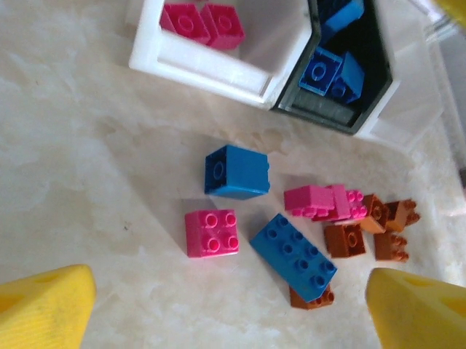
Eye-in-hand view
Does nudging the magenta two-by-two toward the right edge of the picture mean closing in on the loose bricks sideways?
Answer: Yes
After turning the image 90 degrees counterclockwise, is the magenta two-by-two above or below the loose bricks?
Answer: Below
